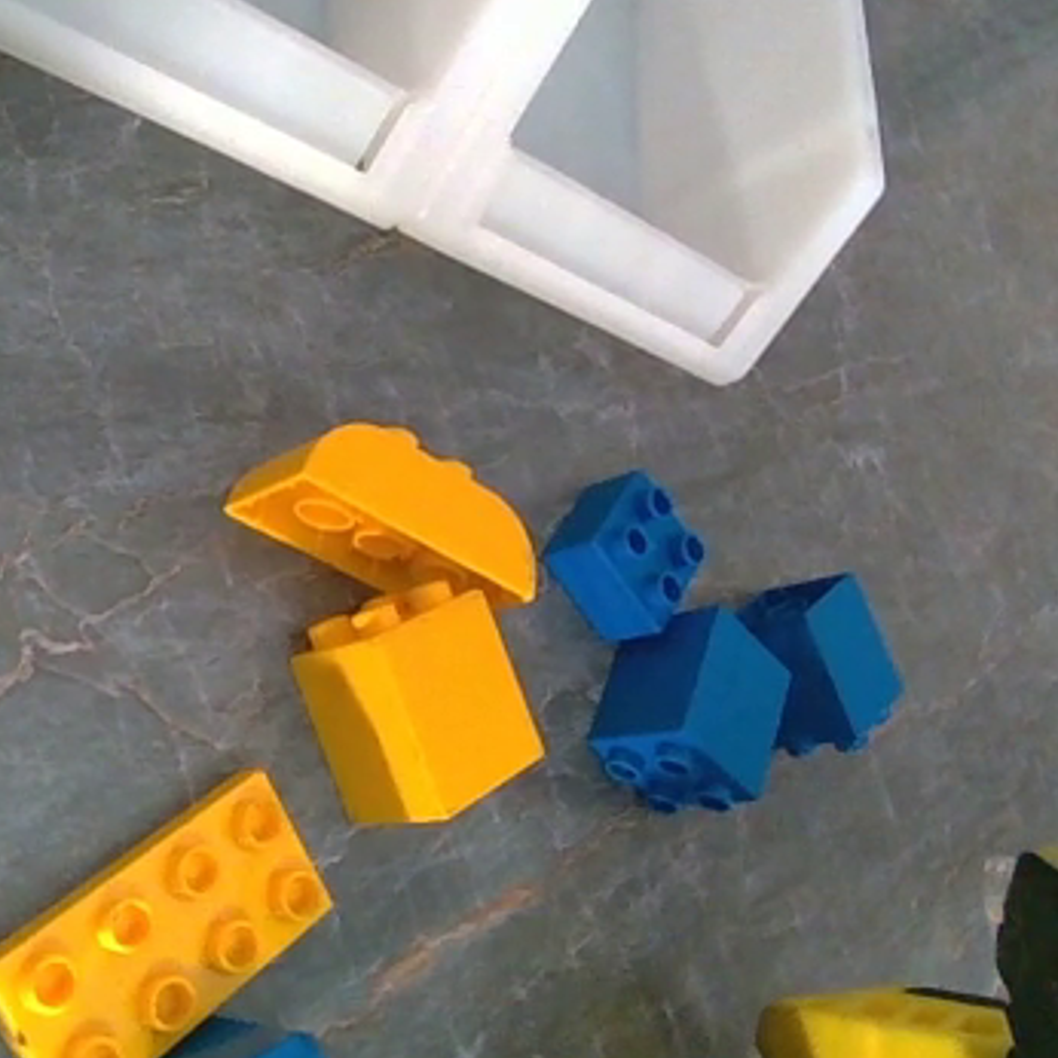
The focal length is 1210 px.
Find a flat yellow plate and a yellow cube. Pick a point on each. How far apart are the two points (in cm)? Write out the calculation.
Flat yellow plate: at (154, 943), depth: about 21.4 cm
Yellow cube: at (411, 704), depth: about 23.7 cm
Offset across the image: about 6.0 cm
Depth offset = 23.7 - 21.4 = 2.3 cm
Distance = sqrt(offset across the image^2 + depth offset^2) = sqrt(6.0^2 + 2.3^2) = 6.4 cm
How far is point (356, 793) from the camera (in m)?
0.254
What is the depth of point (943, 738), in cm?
41.2
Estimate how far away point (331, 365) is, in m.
0.287
